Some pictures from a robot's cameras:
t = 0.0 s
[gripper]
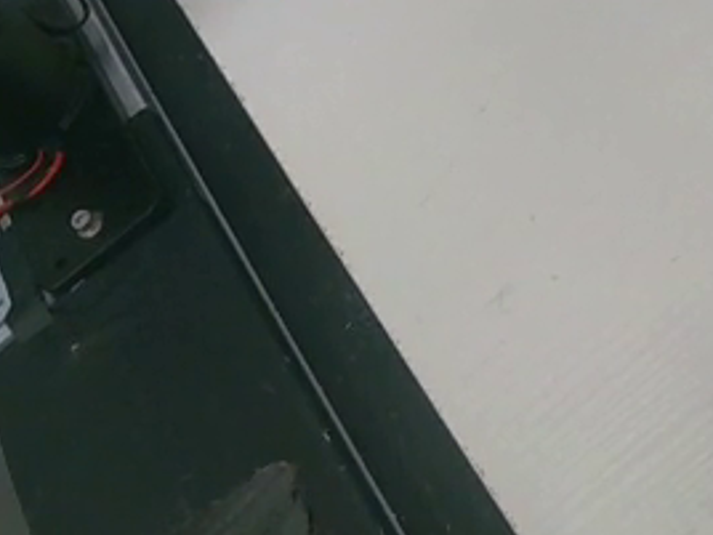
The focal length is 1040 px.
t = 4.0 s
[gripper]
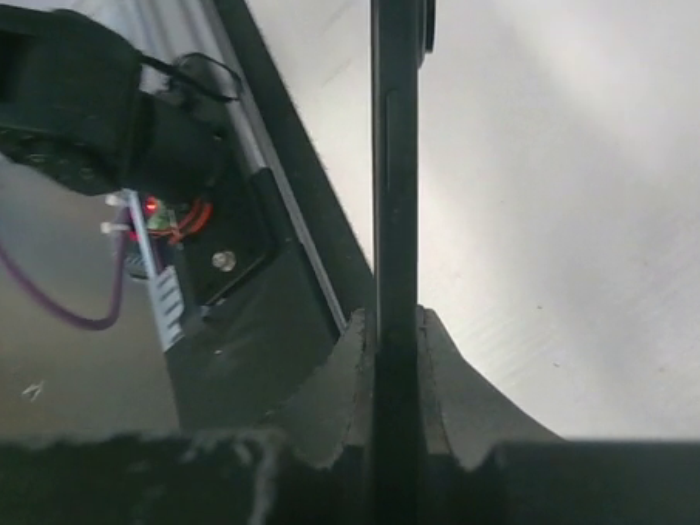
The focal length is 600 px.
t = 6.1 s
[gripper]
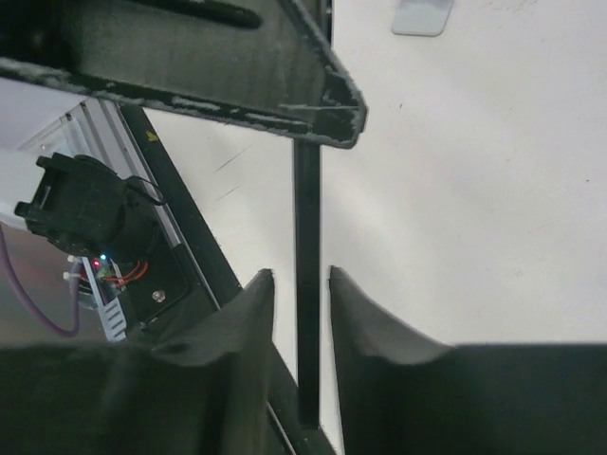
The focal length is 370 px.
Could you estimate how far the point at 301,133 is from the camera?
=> 9.1 centimetres.
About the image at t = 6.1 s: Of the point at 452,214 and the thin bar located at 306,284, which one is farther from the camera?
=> The point at 452,214.
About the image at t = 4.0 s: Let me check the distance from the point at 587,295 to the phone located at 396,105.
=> 19.5 centimetres.
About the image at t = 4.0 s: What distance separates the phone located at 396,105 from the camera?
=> 9.8 centimetres.
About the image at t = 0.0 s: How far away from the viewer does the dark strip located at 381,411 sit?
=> 38.6 centimetres.
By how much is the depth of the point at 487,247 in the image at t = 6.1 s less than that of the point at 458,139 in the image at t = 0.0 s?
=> 7.1 centimetres.
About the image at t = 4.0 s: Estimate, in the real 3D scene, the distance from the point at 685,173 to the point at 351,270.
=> 18.0 centimetres.
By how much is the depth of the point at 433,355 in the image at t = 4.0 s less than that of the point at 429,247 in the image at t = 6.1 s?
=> 25.5 centimetres.
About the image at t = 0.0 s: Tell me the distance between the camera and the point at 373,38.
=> 46.8 centimetres.
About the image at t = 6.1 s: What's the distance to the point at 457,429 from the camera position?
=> 3.3 centimetres.
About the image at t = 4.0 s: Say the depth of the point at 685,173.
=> 24.7 centimetres.
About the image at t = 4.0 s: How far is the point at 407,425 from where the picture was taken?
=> 10.8 centimetres.
